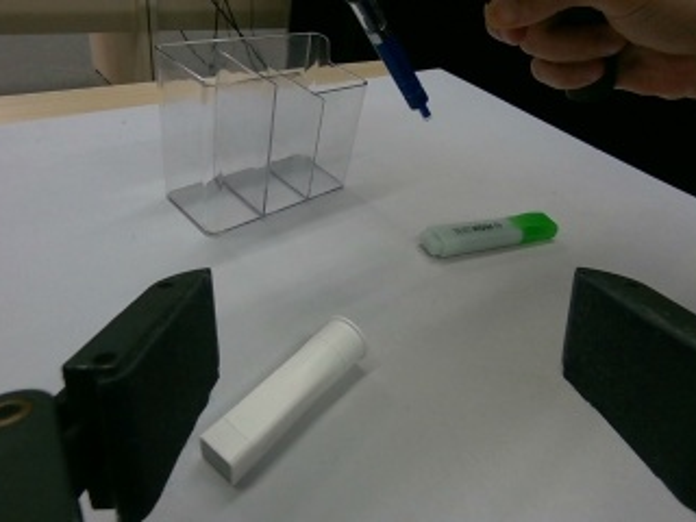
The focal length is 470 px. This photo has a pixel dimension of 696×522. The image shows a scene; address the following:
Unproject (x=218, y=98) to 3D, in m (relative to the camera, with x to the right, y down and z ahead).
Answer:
(-0.068, -0.085, 0.248)

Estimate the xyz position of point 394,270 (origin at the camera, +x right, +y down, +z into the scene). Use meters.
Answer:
(0.031, 0.007, 0.315)

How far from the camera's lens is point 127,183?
13.19 inches

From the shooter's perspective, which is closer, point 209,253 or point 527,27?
point 527,27

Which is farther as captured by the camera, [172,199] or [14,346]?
[172,199]

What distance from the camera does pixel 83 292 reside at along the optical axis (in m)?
0.25

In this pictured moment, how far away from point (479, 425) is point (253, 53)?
10.55 inches

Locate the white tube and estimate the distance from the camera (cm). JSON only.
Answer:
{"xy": [286, 396], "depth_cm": 20.5}

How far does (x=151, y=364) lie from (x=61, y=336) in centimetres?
19.7

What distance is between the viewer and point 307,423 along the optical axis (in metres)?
0.22

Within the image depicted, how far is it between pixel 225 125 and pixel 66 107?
27.6cm

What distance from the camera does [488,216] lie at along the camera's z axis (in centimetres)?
39.1

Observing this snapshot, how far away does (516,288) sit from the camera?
0.32 meters

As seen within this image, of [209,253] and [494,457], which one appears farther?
[209,253]

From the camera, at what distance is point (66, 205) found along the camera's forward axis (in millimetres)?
304

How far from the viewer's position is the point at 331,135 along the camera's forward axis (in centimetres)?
33.3

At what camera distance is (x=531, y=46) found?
233mm

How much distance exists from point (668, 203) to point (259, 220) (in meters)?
0.41
